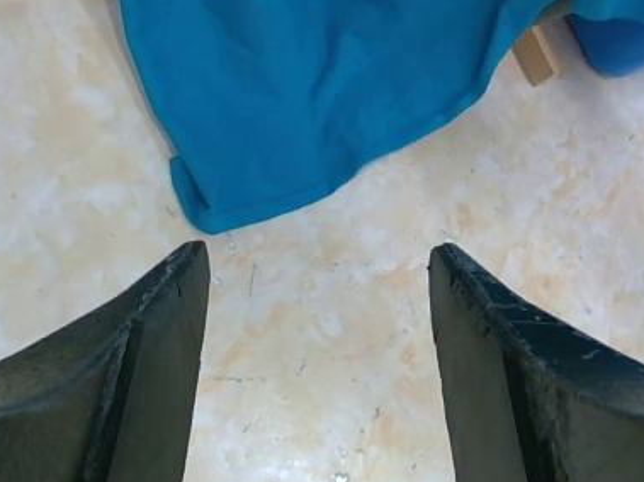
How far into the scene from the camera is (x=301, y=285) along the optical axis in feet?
1.313

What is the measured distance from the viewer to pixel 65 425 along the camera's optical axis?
0.070 metres

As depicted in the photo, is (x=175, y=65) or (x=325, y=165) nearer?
(x=175, y=65)

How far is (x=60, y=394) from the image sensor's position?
0.235ft

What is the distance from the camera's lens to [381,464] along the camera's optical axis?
1.285ft

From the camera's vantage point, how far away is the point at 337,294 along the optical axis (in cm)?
40.9

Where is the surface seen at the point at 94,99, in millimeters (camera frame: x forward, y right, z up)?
(374, -131, 82)

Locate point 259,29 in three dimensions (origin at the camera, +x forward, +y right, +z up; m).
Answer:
(0.406, -0.040, 0.133)

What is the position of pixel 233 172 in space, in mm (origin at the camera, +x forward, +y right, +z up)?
(388, -52, 41)

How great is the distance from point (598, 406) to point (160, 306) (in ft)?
0.223

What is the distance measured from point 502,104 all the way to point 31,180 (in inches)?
13.88

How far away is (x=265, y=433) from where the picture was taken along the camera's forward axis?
36.7cm

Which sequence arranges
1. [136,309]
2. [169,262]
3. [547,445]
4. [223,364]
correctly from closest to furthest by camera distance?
[547,445]
[136,309]
[169,262]
[223,364]

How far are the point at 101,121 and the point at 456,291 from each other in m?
0.302

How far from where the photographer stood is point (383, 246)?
0.434 m

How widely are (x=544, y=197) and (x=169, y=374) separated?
0.448 meters

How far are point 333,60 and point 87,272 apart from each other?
0.670 feet

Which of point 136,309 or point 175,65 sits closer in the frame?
point 136,309

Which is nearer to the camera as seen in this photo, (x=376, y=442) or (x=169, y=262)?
(x=169, y=262)

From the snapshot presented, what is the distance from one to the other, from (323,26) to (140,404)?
1.198 feet

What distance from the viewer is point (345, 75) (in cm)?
43.1

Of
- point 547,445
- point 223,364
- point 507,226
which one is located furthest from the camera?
point 507,226

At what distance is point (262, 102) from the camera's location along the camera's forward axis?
409 millimetres
